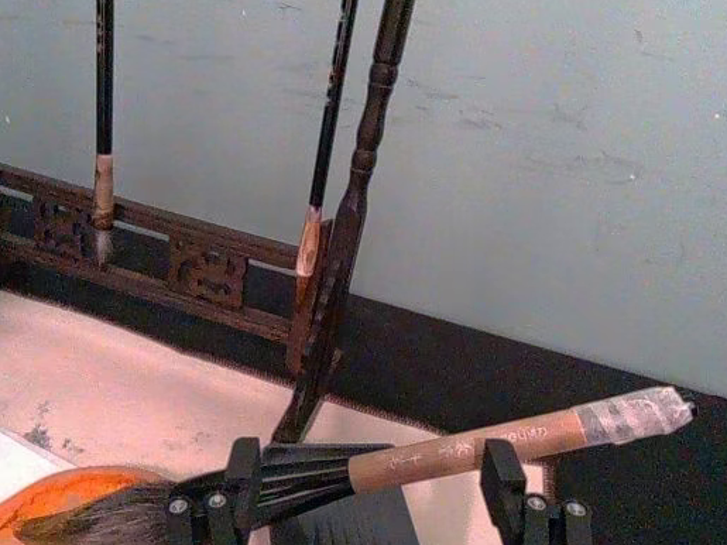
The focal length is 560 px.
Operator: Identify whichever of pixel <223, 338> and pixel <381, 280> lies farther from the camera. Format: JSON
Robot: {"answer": "pixel <381, 280>"}
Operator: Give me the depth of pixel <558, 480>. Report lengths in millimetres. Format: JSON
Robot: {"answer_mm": 332}
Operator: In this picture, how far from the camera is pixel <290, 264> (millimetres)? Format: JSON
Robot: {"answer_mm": 296}
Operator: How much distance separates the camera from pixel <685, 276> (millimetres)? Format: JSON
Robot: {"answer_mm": 432}
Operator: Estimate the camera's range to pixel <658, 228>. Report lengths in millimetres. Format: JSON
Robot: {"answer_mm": 423}
